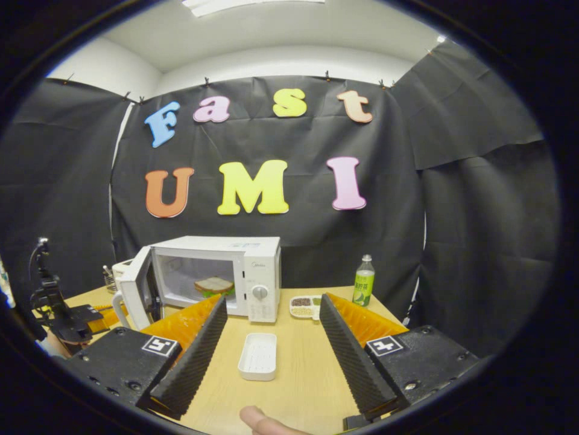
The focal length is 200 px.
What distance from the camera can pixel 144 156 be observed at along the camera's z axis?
32.87 inches

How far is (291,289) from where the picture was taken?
31.25 inches

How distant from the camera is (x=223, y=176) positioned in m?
0.901

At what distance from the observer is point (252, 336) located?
1.292ft

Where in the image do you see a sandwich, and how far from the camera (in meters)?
[215, 285], 0.613 meters

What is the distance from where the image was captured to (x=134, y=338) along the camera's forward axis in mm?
52

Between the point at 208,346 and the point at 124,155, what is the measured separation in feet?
4.270

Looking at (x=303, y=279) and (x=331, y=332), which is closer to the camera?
(x=331, y=332)

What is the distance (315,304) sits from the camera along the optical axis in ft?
2.030

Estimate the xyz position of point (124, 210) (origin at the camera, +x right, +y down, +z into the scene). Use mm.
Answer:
(-928, -52, 799)

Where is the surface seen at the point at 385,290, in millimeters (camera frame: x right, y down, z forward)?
(520, 432, 869)

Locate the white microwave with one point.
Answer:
[256, 266]

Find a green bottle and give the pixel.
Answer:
(363, 281)

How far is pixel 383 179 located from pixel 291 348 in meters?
0.910

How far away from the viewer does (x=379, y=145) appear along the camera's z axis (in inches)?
34.94

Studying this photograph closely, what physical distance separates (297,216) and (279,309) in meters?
0.472

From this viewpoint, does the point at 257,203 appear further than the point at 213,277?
Yes

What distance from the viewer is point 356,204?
0.893 meters

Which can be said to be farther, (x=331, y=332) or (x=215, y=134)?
(x=215, y=134)

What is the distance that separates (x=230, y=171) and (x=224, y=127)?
0.307 metres

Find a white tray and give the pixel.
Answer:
[258,356]
